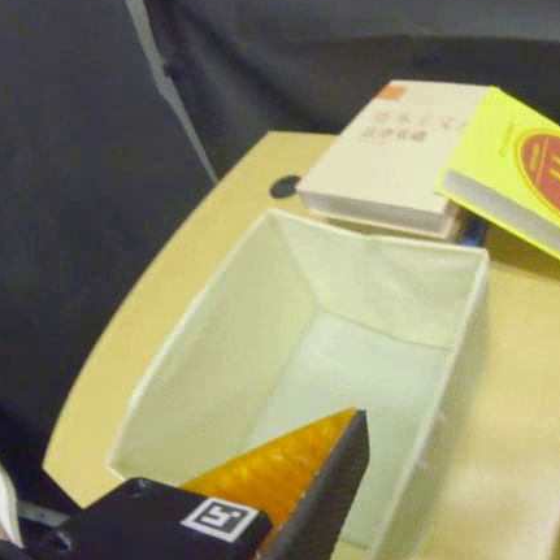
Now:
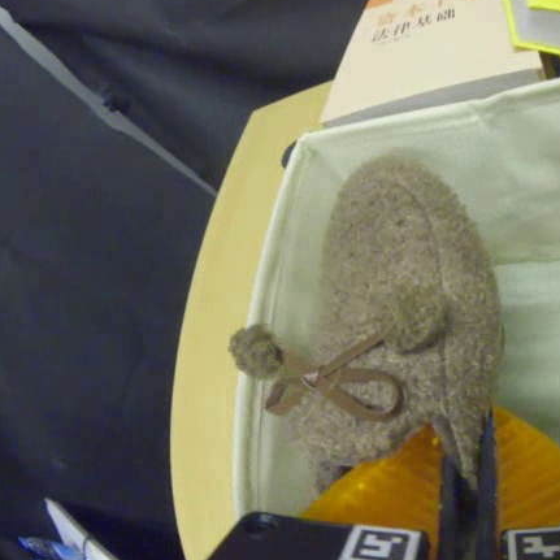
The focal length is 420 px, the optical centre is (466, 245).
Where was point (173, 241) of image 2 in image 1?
[162, 204]
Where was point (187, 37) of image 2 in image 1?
[249, 49]
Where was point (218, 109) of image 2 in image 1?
[248, 116]
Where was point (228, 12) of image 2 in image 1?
[287, 45]
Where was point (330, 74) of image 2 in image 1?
[334, 133]
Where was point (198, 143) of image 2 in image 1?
[221, 134]
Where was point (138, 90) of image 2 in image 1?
[193, 70]
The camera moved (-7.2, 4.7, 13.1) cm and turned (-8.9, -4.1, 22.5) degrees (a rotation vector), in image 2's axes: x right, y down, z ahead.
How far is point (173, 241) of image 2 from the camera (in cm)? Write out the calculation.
In image 1: (162, 204)
Lens distortion: too large to triangulate
Estimated depth: about 70.9 cm
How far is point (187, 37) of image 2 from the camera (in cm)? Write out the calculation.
In image 1: (249, 49)
Lens distortion: too large to triangulate
Estimated depth: about 47.9 cm
